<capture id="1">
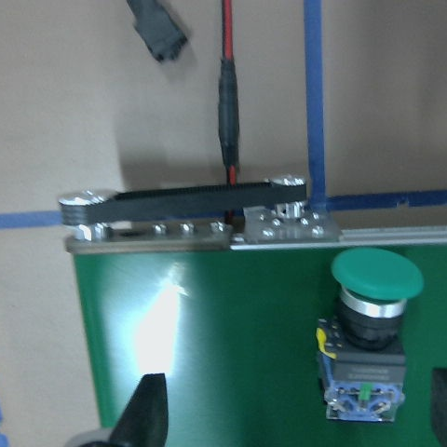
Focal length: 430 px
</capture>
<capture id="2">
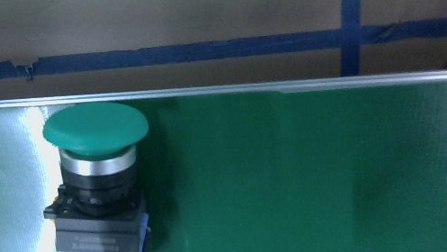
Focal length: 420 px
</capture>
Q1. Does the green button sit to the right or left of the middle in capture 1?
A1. Right.

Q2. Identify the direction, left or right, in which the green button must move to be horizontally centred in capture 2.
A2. Right.

